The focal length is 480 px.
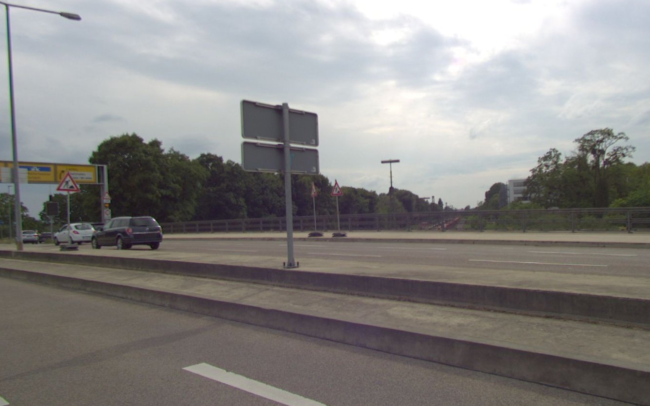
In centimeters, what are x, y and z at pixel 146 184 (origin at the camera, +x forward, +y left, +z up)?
(5810, 2092, 215)

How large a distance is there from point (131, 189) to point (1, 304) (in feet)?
165

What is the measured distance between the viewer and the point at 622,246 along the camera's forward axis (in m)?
15.7

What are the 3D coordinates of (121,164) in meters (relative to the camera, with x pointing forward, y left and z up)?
(55.92, 22.88, 4.22)

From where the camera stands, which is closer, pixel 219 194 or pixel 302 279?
pixel 302 279

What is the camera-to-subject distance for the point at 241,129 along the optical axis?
844cm

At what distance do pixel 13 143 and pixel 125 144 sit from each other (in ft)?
125

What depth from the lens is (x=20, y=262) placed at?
18.5m

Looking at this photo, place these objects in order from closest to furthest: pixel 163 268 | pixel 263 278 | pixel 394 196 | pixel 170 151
1. pixel 263 278
2. pixel 163 268
3. pixel 394 196
4. pixel 170 151

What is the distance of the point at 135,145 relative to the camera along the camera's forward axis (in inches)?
2332

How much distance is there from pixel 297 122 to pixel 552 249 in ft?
34.8

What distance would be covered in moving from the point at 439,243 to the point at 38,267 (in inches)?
582

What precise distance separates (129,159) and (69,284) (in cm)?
4843

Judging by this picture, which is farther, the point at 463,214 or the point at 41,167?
the point at 41,167

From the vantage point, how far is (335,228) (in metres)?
31.1

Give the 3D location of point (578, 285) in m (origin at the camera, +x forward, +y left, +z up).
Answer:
(5.58, -3.02, -0.96)

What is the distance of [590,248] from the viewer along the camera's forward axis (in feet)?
52.3

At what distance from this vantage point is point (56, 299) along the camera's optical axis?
10204 millimetres

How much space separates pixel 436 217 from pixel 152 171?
40847mm

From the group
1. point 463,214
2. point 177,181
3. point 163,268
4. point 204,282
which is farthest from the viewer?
point 177,181

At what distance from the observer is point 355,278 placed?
7422mm

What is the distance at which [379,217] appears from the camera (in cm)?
2852

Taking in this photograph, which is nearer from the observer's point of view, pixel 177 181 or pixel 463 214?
pixel 463 214
